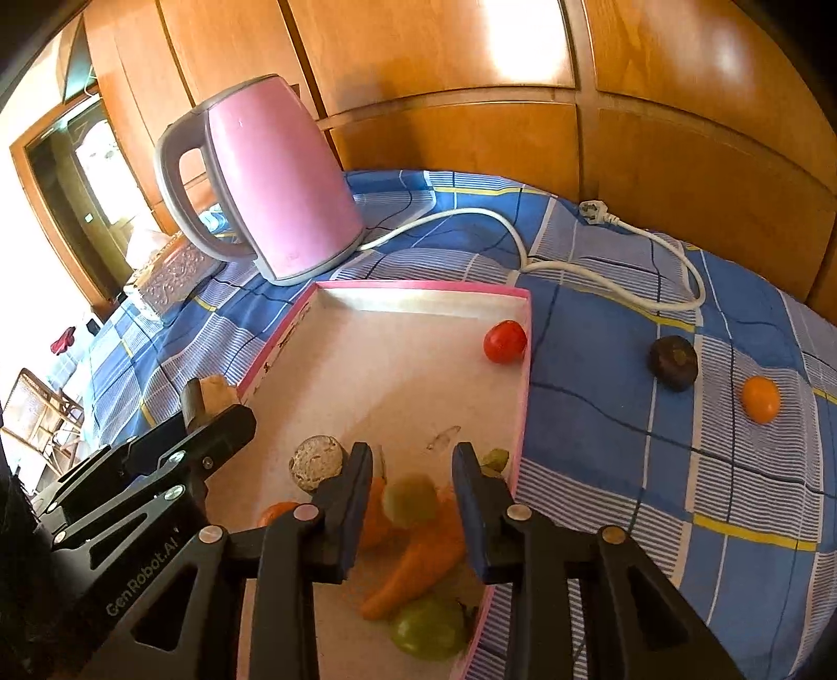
### Set the gripper width for the red tomato located at x=504, y=346: how wide is it, in centimeters?
2.8

### In terms of distance to the camera, which is greater: the yellow-green round fruit located at x=411, y=503 or the dark round fruit located at x=673, y=360?
dark round fruit

